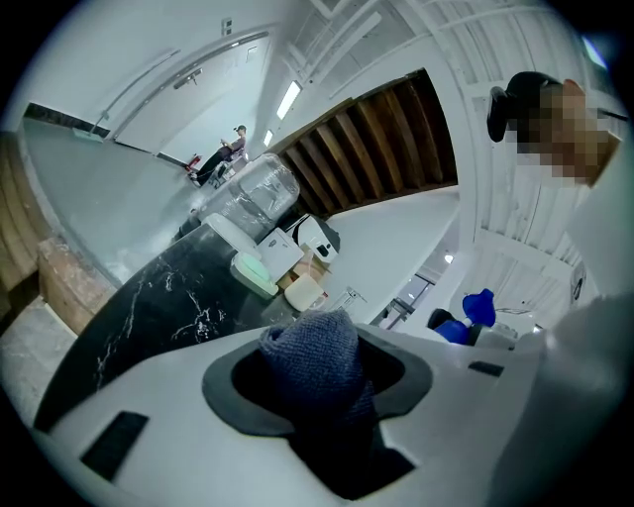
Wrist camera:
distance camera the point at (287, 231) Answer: 5.2 ft
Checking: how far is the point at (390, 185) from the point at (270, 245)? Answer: 5.3 ft
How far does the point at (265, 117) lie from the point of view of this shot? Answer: 9.9 ft
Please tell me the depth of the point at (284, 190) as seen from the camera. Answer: 4.1 ft
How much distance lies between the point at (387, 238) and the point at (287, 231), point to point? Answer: 3.6 ft
